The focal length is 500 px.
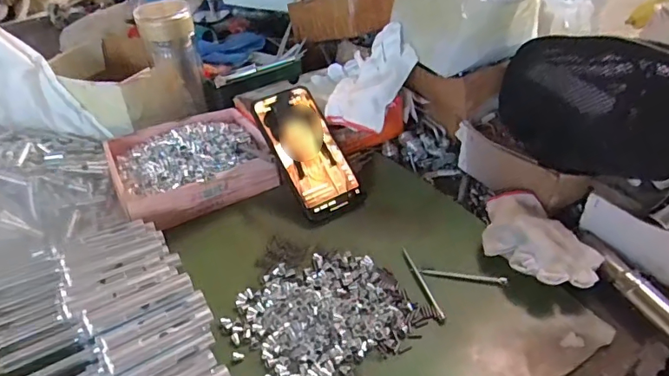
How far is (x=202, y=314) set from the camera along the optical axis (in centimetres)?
40.3

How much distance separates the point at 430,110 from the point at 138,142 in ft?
1.228

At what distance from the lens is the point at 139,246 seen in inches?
18.75

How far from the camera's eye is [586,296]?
18.23 inches

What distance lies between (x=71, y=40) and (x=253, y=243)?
1.863 ft

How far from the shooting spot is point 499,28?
1.780 ft

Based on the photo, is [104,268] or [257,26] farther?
[257,26]

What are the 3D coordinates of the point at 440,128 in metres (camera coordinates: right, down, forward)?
(0.137, -0.077, 0.648)

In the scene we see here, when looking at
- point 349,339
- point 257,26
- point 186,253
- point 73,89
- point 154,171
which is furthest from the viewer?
point 257,26

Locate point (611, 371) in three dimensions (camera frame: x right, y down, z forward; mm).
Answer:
(226, 150, 409)

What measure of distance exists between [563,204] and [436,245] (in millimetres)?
132

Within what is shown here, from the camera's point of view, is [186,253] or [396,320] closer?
[396,320]

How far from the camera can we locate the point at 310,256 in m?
0.508

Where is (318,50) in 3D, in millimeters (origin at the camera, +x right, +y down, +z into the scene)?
(-27, -224, 809)

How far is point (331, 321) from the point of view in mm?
435

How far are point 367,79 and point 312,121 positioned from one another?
0.103m

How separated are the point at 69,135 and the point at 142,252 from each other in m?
0.305

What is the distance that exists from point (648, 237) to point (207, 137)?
0.479m

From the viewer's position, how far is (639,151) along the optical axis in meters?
0.495

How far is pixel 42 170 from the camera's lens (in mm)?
588

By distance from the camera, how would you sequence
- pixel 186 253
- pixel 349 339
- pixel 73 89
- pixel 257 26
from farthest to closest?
pixel 257 26, pixel 73 89, pixel 186 253, pixel 349 339

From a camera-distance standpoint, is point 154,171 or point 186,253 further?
point 154,171

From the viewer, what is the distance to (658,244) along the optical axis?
1.484 feet
